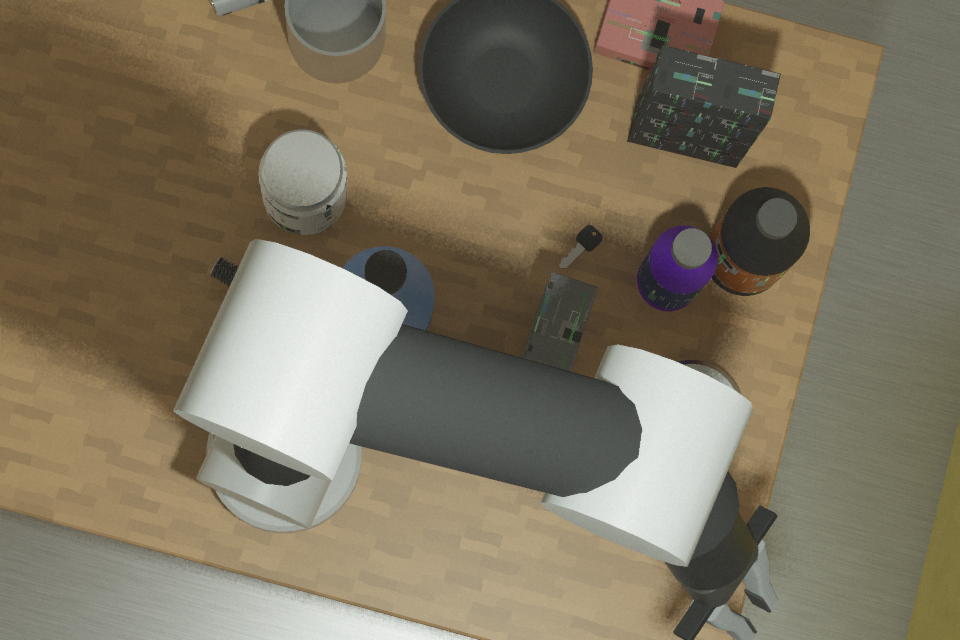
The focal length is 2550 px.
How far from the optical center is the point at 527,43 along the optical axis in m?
2.147

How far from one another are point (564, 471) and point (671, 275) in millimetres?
554

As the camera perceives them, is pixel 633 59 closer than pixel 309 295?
No

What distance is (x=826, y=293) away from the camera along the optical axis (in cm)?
300.8

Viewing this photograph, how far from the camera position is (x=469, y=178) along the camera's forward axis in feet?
6.997

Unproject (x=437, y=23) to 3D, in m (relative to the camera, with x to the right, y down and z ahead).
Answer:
(-0.035, -0.245, 2.108)

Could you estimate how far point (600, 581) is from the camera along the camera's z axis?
2.089m

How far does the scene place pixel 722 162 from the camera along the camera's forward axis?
2.135m

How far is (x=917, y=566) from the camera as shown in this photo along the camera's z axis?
9.731 ft

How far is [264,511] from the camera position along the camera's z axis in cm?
199.7

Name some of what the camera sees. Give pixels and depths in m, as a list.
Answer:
- box (657,26): 2.132 m
- bottle (677,268): 1.992 m

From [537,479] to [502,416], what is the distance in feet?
0.177

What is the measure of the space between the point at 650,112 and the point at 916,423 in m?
1.072

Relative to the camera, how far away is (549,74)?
214.4cm

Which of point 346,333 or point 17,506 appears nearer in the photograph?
point 346,333

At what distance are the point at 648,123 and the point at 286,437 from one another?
0.774m

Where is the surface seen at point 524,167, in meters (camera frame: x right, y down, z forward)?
(0.037, -0.128, 2.136)

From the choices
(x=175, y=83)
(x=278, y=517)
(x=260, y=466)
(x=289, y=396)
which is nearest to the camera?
(x=289, y=396)
